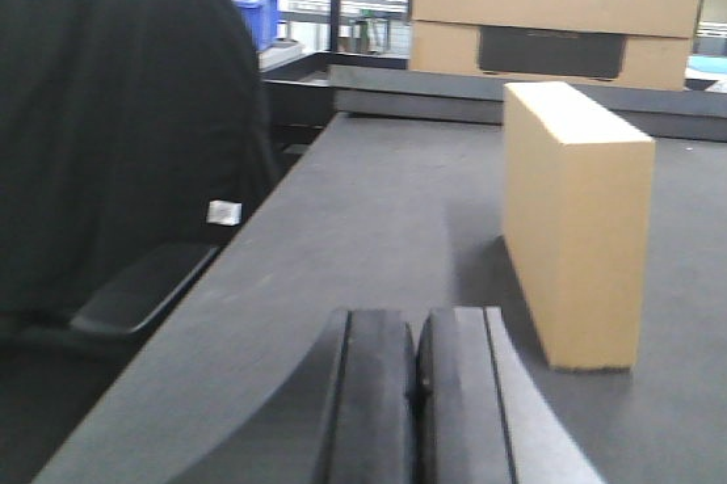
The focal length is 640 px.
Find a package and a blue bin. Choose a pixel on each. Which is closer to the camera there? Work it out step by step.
Package: pixel (500, 8), depth ≈ 106.8 cm
Blue bin: pixel (257, 4), depth ≈ 184.6 cm
Comparison: 106.8 < 184.6
Answer: package
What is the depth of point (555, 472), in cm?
7.4
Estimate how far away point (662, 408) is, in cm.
38.2
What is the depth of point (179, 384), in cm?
38.6
